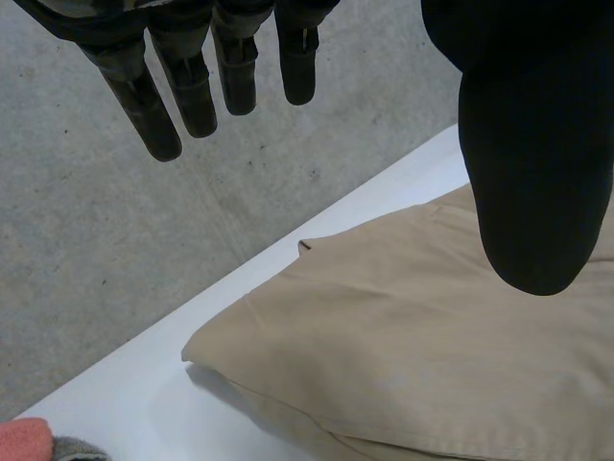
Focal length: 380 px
[INFO] farther from viewpoint the surface at (250,235) vs the surface at (65,142): The surface at (250,235)
[INFO] deeper of the surface at (303,125) and the surface at (431,354): The surface at (303,125)
[INFO] the surface at (404,345) distance to camera: 28.8 centimeters
[INFO] est. distance the surface at (392,378) to the surface at (404,345): 3.3 centimeters
[INFO] which farther the surface at (392,378) or the surface at (268,34): The surface at (268,34)
[INFO] 3D dist the surface at (65,142) to the surface at (250,235): 32.1 centimeters
[INFO] the surface at (303,125) / the surface at (431,354) distance: 56.9 centimeters
